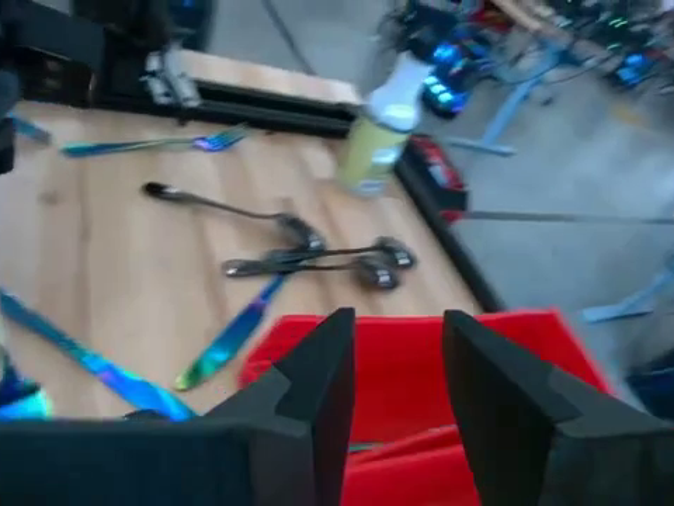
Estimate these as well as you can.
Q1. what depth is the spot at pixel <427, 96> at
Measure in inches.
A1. 133.9 in

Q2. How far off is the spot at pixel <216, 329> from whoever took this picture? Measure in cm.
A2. 40.0 cm

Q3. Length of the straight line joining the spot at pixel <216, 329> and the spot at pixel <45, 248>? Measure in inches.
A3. 6.2 in

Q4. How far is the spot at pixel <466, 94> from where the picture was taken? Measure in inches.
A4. 133.6 in

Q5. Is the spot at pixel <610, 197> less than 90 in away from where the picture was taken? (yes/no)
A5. No

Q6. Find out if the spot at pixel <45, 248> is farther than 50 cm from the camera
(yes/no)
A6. No

